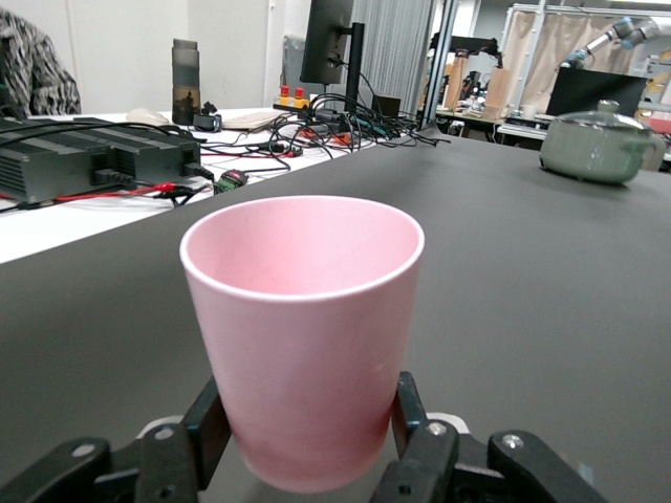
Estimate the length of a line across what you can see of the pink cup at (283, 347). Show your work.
True span ≈ 9.6 cm
Edges: (261, 478), (310, 196)
Apparent span = sqrt((310 - 261)^2 + (478 - 196)^2) = 286 px
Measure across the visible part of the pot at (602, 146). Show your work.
True span ≈ 21.6 cm
Edges: (598, 180), (610, 100)
Apparent span = sqrt((610 - 598)^2 + (180 - 100)^2) = 81 px
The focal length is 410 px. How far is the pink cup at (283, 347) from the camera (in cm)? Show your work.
Distance from the camera = focal length * true span / apparent span = 410 * 9.6 / 286 = 13.8 cm
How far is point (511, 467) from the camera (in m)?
0.099
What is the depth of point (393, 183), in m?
0.747
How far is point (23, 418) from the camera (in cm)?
19.9
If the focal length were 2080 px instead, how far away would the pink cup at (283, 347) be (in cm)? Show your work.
Distance from the camera = focal length * true span / apparent span = 2080 * 9.6 / 286 = 69.8 cm
